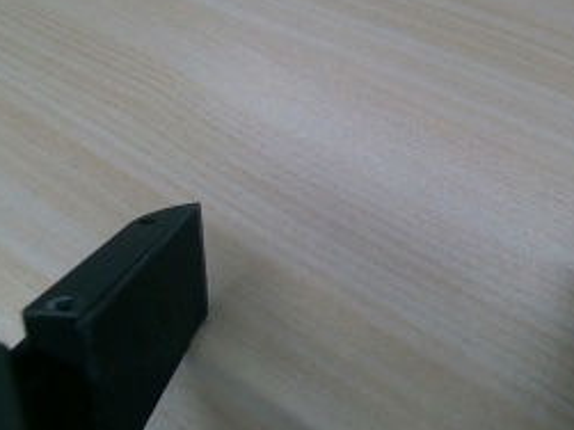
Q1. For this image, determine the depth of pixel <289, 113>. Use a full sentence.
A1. The distance from the camera to pixel <289, 113> is 125 millimeters.

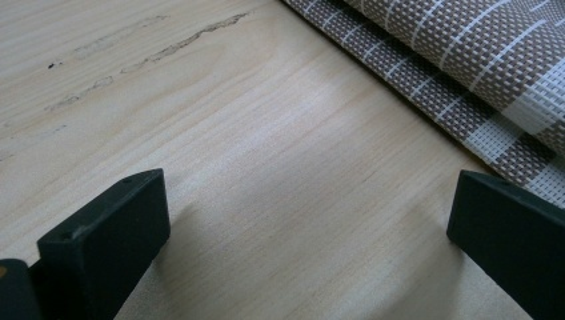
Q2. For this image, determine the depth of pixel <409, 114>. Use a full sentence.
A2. The distance from the camera to pixel <409, 114> is 117 millimeters.

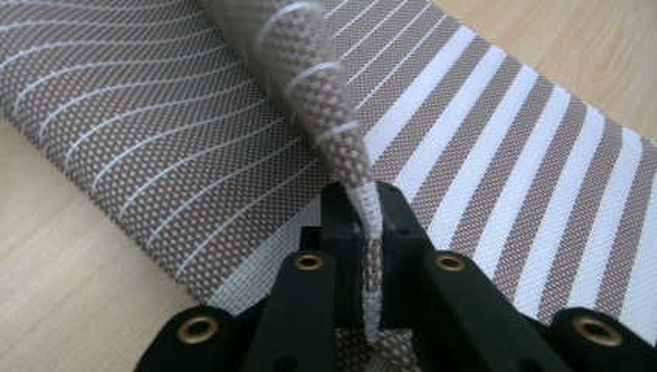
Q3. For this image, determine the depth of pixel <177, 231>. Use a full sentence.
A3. The distance from the camera to pixel <177, 231> is 90 millimeters.

